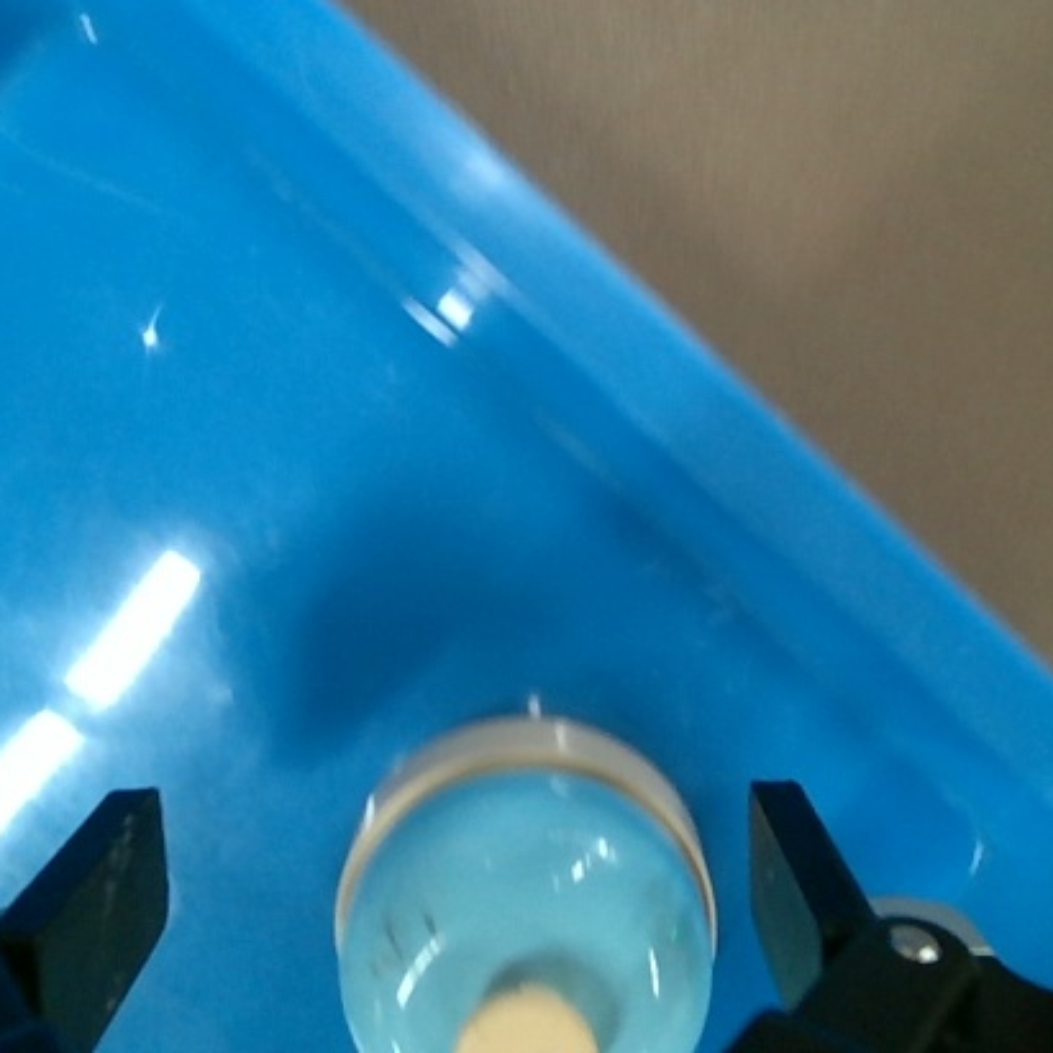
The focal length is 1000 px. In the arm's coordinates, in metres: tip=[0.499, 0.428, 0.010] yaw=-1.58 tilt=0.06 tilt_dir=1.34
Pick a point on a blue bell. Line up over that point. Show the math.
Blue bell: at (529, 885)
Where the gripper would land: (457, 802)
Offset right in the picture ≈ 0.013 m
Offset up in the picture ≈ -0.004 m
Picture right, in the arm's axes = (cos(yaw), sin(yaw)) = (cos(-1.58), sin(-1.58)) = (-0.009, -1.000)
Picture up, in the arm's axes = (-sin(yaw), cos(yaw)) = (1.000, -0.009)
Move = offset right × picture right + offset up × picture up = 0.013 × (-0.009, -1.000) + (-0.004) × (1.000, -0.009) = (-0.004, -0.013) m
Goal = tip + move = (0.499, 0.428) + (-0.004, -0.013) = (0.495, 0.415) m
Distance to move = √((-0.004)² + (-0.013)²) = 0.014 m
Lined up before the move (within 0.02 m)? 0.014 < 0.02, so yes
